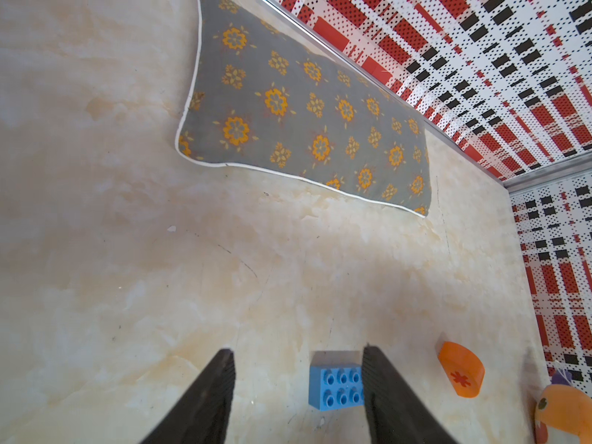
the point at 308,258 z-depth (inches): 11.1
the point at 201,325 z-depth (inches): 8.2
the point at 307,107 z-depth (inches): 10.0
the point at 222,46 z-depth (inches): 9.2
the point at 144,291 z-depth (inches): 7.6
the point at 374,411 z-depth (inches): 3.3
